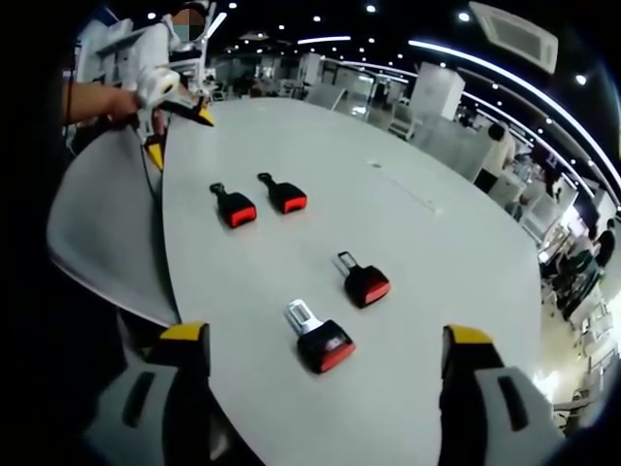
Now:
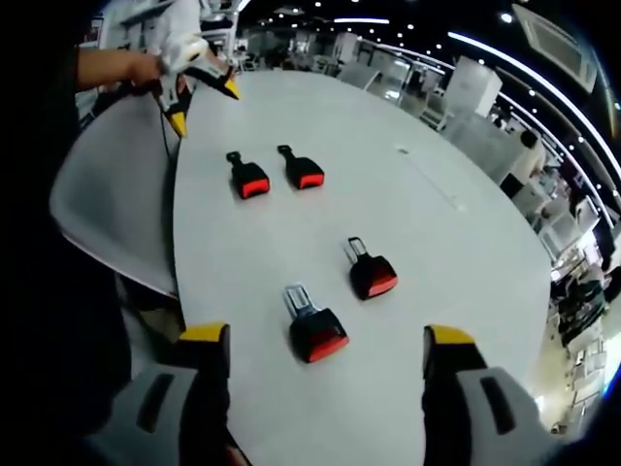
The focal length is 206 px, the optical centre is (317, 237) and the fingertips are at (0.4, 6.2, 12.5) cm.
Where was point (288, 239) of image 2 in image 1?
[281, 261]
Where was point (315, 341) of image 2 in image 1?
[323, 352]
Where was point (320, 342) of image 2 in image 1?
[328, 352]
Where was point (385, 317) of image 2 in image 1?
[385, 321]
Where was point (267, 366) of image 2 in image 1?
[280, 382]
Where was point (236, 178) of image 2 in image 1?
[222, 208]
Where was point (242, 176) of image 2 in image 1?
[228, 206]
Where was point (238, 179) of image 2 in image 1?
[224, 209]
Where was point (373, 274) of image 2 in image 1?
[366, 283]
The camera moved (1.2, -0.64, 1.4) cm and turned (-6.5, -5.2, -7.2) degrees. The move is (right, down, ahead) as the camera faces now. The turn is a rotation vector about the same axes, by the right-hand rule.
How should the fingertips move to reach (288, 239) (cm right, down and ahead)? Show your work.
Match in image 1: (281, 261)
Lens distortion: too large to triangulate
Depth ≈ 27.6 cm
Right of the camera = (x − centre x) × depth / focal length = (288 − 317) × 27.6 / 206 = -3.9 cm
Down from the camera = (y − centre y) × depth / focal length = (239 − 237) × 27.6 / 206 = 0.3 cm
Offset = (right, down, depth) − fingertips = (-3.9, 0.3, 27.6) − (0.4, 6.2, 12.5) = (-4.3, -5.9, 15.1) cm
Between the fingers? no
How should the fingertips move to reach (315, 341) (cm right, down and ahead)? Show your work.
Match in image 1: (323, 352)
Lens distortion: too large to triangulate
Depth ≈ 18.0 cm
Right of the camera ≈ -0.2 cm
Down from the camera ≈ 10.1 cm
Offset = (right, down, depth) − fingertips = (-0.2, 10.1, 18.0) − (0.4, 6.2, 12.5) = (-0.6, 3.9, 5.5) cm
Between the fingers? no
